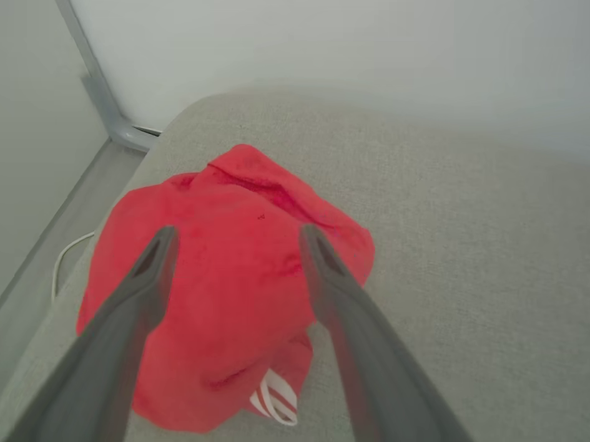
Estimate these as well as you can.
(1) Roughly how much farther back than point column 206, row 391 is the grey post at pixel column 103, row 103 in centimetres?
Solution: 46.6
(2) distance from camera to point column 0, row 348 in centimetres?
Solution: 49.3
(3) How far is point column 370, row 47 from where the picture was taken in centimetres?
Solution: 45.0
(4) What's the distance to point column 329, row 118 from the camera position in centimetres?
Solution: 36.4
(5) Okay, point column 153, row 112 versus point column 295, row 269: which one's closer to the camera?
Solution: point column 295, row 269
